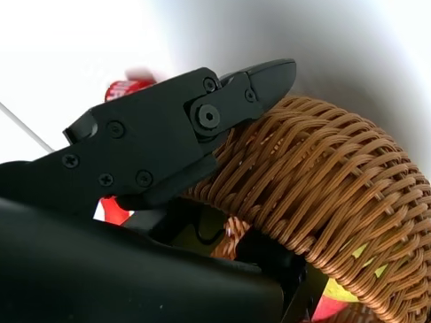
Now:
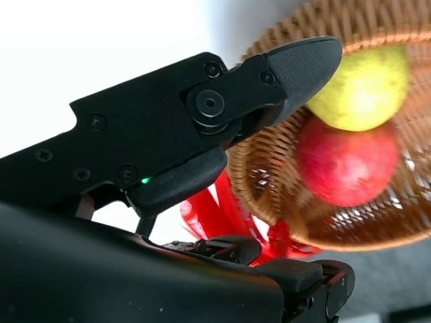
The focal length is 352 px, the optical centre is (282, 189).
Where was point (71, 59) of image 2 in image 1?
[79, 95]
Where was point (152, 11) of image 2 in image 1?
[151, 65]
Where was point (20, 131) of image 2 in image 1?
[38, 146]
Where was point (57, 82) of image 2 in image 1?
[68, 112]
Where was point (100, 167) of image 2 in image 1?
on the gripper
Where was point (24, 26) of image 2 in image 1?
[40, 62]
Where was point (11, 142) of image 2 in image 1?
[31, 153]
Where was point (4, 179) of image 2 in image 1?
on the gripper
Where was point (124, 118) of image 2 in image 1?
on the gripper
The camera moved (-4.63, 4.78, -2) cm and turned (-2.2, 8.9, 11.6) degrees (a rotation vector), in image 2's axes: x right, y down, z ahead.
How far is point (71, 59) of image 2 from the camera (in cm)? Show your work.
Same point in image 1: (79, 95)
Lens distortion: small
Corrected for the turn = (79, 95) rotated by (2.2, -8.9, -11.6) degrees = (-23, 123)
Disparity in x = -23 - 71 = -94 px
Pixels from centre = -23 - 282 = -305 px
Depth = (focal length * move right - pixels from centre * move ahead) / disparity = (352 * (-4.63) - (-305) * (-2)) / (-94) = (-1629.76 - 610) / (-94) = -2239.76 / (-94) = 23.8 cm
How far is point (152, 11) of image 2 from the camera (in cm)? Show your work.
Same point in image 1: (151, 65)
Lens distortion: small
Corrected for the turn = (151, 65) rotated by (2.2, -8.9, -11.6) degrees = (56, 77)
Disparity in x = 56 - 152 = -96 px
Pixels from centre = 56 - 282 = -226 px
Depth = (focal length * move right - pixels from centre * move ahead) / disparity = (352 * (-4.63) - (-226) * (-2)) / (-96) = (-1629.76 - 452) / (-96) = -2081.76 / (-96) = 21.7 cm
